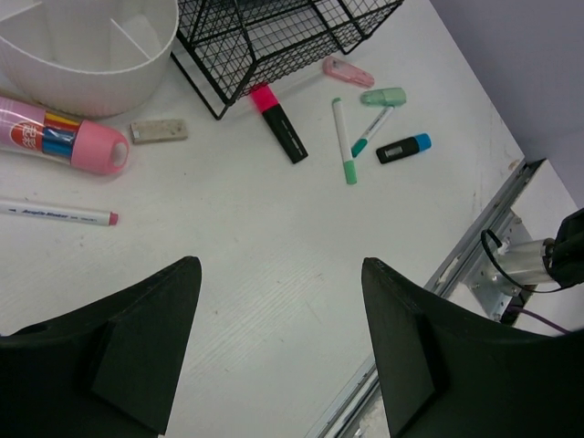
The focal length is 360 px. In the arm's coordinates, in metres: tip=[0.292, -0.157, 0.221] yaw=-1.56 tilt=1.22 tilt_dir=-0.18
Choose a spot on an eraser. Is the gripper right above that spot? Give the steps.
Eraser: at (157, 130)
Where the gripper would land: (180, 299)
Error right in the image ≈ -0.039 m
Error up in the image ≈ 0.165 m
Image right, in the arm's axes = (cos(yaw), sin(yaw)) = (cos(-1.56), sin(-1.56)) = (0.011, -1.000)
Image up, in the arm's axes = (-sin(yaw), cos(yaw)) = (1.000, 0.011)
Move = error right × image right + error up × image up = -0.039 × (0.011, -1.000) + 0.165 × (1.000, 0.011) = (0.165, 0.041) m
New position = tip + move = (0.292, -0.157) + (0.165, 0.041) = (0.457, -0.116) m
Length of the move = √(0.165² + 0.041²) = 0.170 m
Lined up (within 0.02 m)? 0.170 ≥ 0.02, so no
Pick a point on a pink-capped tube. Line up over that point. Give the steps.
Pink-capped tube: at (64, 140)
Where the gripper would land: (180, 299)
Error right in the image ≈ -0.113 m
Error up in the image ≈ 0.123 m
Image right, in the arm's axes = (cos(yaw), sin(yaw)) = (cos(-1.56), sin(-1.56)) = (0.011, -1.000)
Image up, in the arm's axes = (-sin(yaw), cos(yaw)) = (1.000, 0.011)
Move = error right × image right + error up × image up = -0.113 × (0.011, -1.000) + 0.123 × (1.000, 0.011) = (0.122, 0.114) m
New position = tip + move = (0.292, -0.157) + (0.122, 0.114) = (0.414, -0.043) m
Length of the move = √(0.122² + 0.114²) = 0.167 m
Lined up to begin with (within 0.02 m)? 0.167 ≥ 0.02, so no
